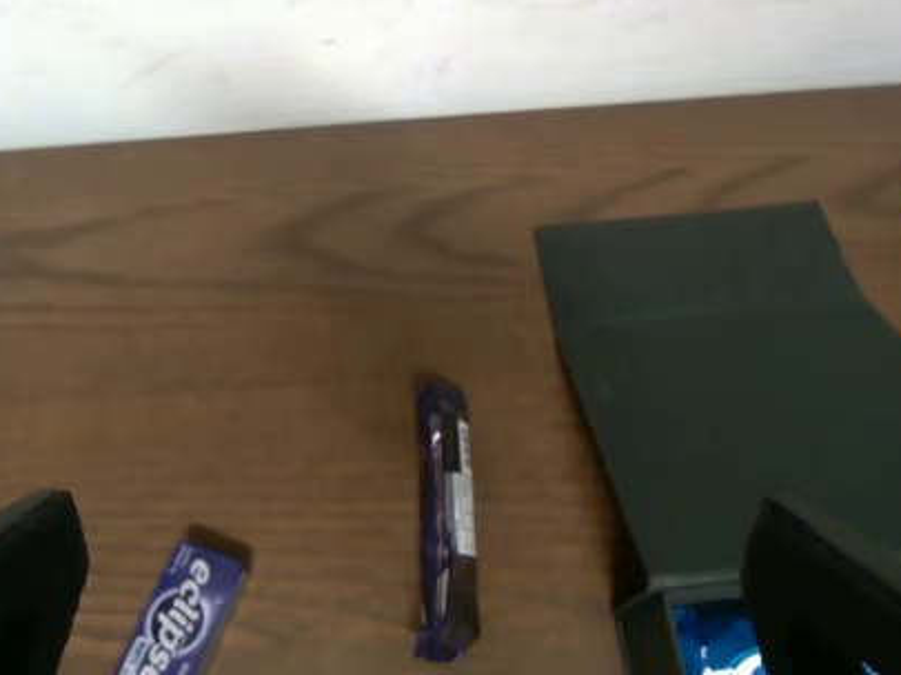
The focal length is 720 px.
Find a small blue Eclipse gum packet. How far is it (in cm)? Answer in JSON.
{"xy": [203, 582], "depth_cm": 36.3}
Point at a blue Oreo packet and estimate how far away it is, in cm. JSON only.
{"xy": [715, 629], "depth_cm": 32.9}
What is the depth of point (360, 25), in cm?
50.9
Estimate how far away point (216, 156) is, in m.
0.536
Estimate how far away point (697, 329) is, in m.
0.445
